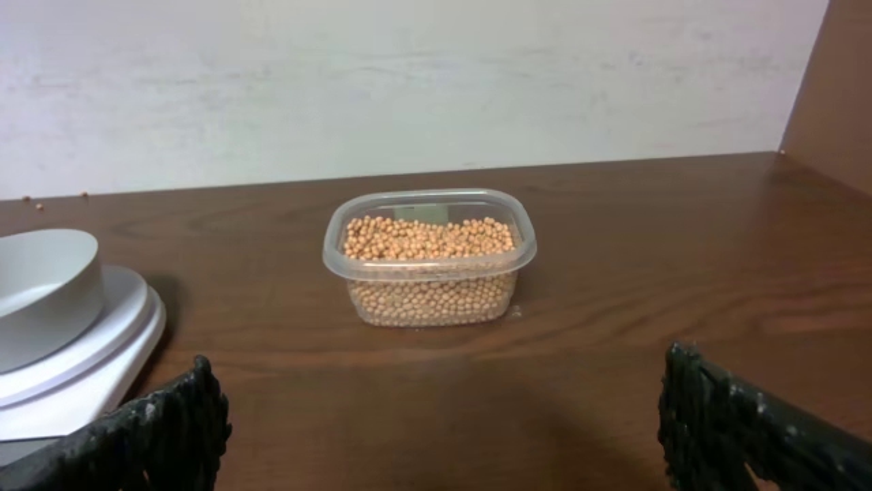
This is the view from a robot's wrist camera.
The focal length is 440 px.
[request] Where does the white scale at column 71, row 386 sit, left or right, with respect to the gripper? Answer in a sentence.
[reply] The lateral correction needed for the white scale at column 71, row 386 is to the left.
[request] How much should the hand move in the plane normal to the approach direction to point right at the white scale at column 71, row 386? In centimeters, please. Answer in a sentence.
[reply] To line the gripper up with the white scale at column 71, row 386 in its own frame, it should move 23.4 centimeters to the left and 13.0 centimeters down.
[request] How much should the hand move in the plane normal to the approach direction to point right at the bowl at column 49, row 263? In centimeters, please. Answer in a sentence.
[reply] The alignment correction needed for the bowl at column 49, row 263 in the tool frame is 29.6 centimeters to the left and 8.3 centimeters down.
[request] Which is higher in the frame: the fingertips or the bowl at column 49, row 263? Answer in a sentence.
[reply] In the frame, the bowl at column 49, row 263 appears higher than the fingertips.
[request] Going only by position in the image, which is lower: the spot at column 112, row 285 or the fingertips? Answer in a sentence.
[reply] The fingertips are lower in the image.
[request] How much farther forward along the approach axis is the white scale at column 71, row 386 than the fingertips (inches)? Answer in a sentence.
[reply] The approach-axis offset between the TCP and the white scale at column 71, row 386 is 5.7 inches.
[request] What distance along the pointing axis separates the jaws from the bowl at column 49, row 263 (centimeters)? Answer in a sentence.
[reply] The approach-axis offset between the TCP and the bowl at column 49, row 263 is 22.6 centimeters.
